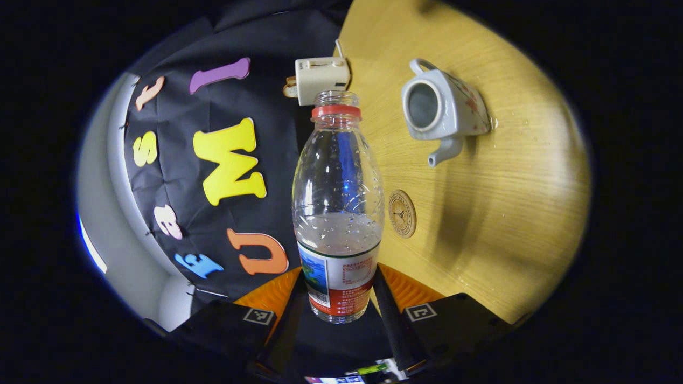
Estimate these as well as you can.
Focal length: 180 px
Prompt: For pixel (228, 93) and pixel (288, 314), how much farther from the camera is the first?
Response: around 42.6 centimeters

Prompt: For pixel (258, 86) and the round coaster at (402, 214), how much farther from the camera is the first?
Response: around 20.5 centimeters

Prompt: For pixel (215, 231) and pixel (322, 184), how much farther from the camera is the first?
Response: around 56.4 centimeters

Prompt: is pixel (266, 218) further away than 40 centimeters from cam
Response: yes

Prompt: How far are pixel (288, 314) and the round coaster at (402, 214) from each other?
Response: around 28.1 centimeters

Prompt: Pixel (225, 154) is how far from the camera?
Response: around 55.3 centimeters

